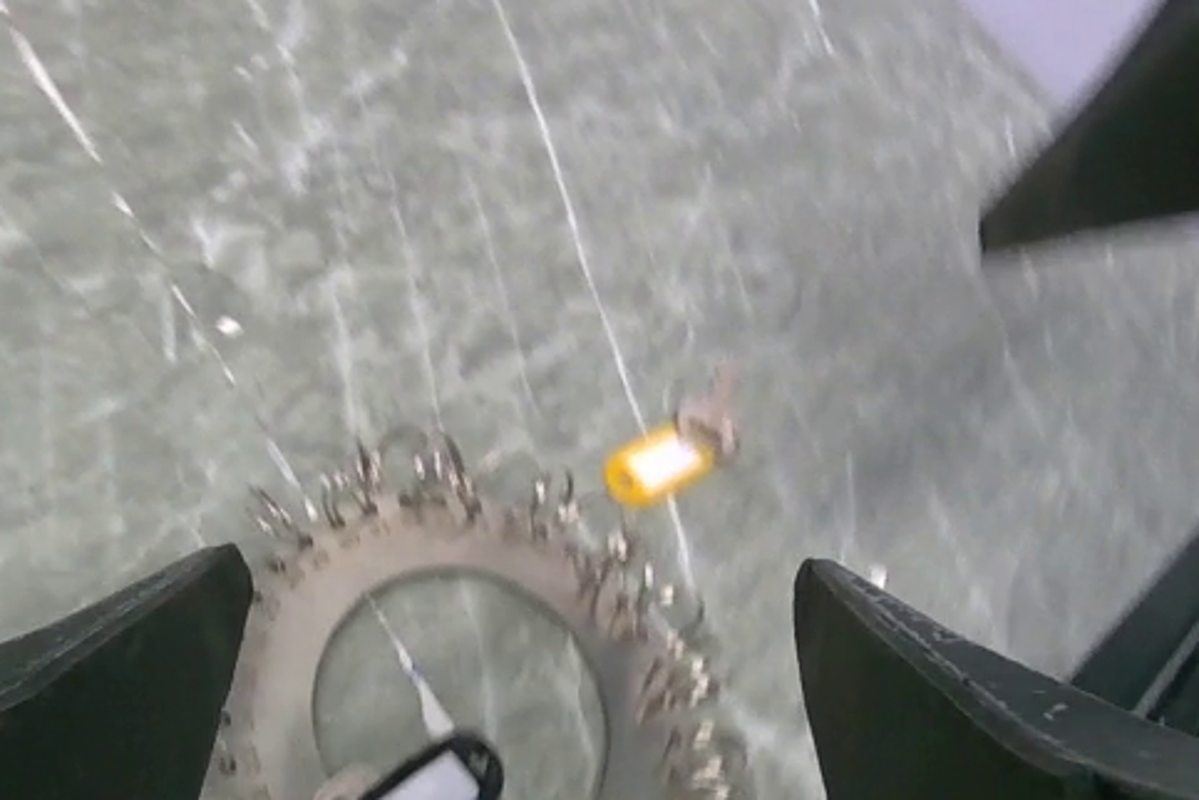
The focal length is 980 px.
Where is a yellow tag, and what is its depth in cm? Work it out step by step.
Location: (654, 465)
Opposite edges: (643, 437), (673, 492)
Apparent size = sqrt((673 - 643)**2 + (492 - 437)**2) = 63 px
Real size ~ 2.2 cm
Distance from the camera = focal length * real size / apparent size = 980 * 2.2 / 63 = 34.2 cm
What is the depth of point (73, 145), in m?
0.320
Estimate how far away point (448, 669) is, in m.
0.277
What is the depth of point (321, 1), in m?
0.406
